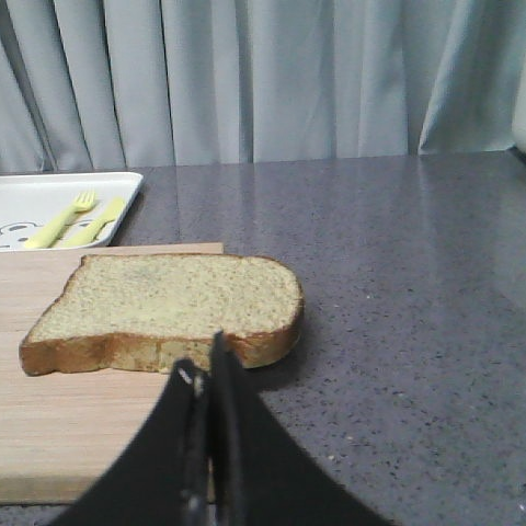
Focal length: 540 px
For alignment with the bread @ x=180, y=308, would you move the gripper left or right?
left
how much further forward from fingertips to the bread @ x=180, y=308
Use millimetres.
Still 163 mm.
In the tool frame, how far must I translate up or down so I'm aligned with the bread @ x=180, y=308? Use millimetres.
Go 60 mm down.
